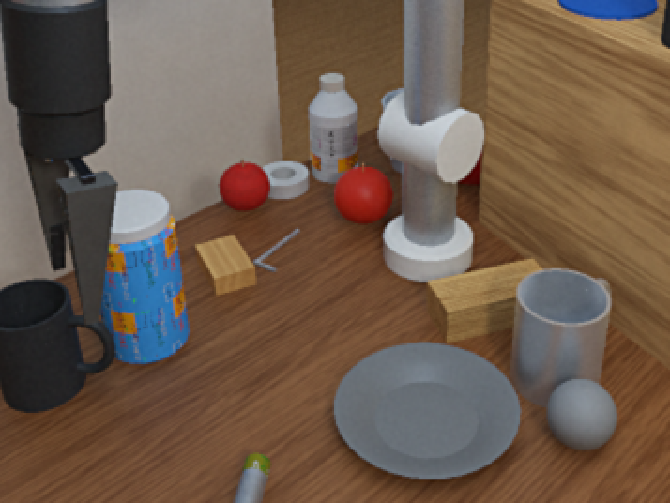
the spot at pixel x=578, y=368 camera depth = 30 inches
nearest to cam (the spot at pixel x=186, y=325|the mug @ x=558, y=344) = the mug @ x=558, y=344
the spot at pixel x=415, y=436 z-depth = 30 inches
